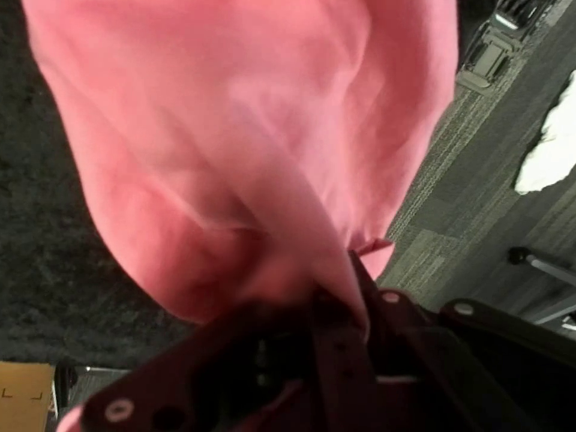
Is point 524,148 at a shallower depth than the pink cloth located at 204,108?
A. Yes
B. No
B
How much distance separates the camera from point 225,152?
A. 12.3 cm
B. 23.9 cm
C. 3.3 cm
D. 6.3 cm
A
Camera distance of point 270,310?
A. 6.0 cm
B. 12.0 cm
B
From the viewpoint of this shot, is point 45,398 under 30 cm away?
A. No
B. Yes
A
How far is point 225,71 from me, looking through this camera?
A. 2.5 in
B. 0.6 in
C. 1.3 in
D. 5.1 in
D
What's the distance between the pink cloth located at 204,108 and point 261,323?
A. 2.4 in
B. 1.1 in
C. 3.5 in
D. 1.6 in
A
